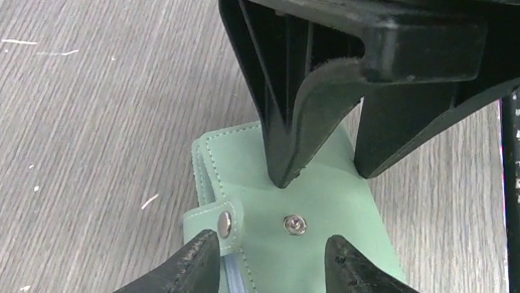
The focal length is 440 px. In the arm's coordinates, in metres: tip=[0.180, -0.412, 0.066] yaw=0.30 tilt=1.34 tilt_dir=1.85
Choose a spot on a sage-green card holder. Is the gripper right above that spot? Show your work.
Sage-green card holder: at (274, 223)
Going straight down, the gripper lands at: (265, 261)
Offset right in the image ≈ 0.003 m
Offset up in the image ≈ 0.016 m
Image right, in the arm's axes = (cos(yaw), sin(yaw)) = (cos(0.30), sin(0.30)) = (0.955, 0.296)
Image up, in the arm's axes = (-sin(yaw), cos(yaw)) = (-0.296, 0.955)
Move = offset right · image right + offset up · image up = 0.003 · (0.955, 0.296) + 0.016 · (-0.296, 0.955) = (-0.002, 0.016) m
New position = tip + move = (0.180, -0.412) + (-0.002, 0.016) = (0.178, -0.396) m
Length of the move = √((-0.002)² + 0.016²) = 0.016 m
Lined up (within 0.02 m)? 0.016 < 0.02, so yes
